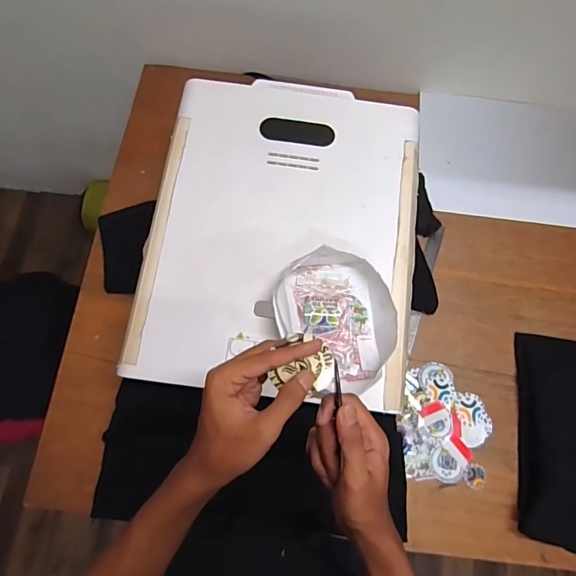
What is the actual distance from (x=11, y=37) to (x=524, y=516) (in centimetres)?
200.3

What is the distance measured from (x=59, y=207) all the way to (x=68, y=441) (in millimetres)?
1344

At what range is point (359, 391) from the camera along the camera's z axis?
555 mm

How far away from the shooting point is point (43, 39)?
1.527 metres

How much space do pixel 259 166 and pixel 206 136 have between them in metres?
0.103

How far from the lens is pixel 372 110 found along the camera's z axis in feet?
2.305

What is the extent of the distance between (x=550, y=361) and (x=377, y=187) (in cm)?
46.5

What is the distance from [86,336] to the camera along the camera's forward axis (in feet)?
2.441

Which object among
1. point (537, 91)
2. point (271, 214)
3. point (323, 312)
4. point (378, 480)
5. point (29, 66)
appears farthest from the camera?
point (29, 66)

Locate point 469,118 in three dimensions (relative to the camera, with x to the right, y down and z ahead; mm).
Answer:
(406, -379, 930)

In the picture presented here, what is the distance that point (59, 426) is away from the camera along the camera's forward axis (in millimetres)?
693

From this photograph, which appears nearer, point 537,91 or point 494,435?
point 494,435

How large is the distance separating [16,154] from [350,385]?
1742 mm

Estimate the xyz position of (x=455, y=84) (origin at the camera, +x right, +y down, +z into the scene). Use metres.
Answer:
(0.373, -0.453, 0.924)

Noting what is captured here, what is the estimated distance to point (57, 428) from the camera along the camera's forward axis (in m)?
0.691

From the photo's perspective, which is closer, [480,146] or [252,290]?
[252,290]

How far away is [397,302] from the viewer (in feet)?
2.003

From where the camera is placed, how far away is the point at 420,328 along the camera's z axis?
2.549 feet

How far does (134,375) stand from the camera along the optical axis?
0.574 metres

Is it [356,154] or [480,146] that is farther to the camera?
[480,146]

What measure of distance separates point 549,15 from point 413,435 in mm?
862

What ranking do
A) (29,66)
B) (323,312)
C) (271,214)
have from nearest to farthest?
(323,312), (271,214), (29,66)

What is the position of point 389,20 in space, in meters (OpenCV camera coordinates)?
(0.228, -0.599, 0.929)
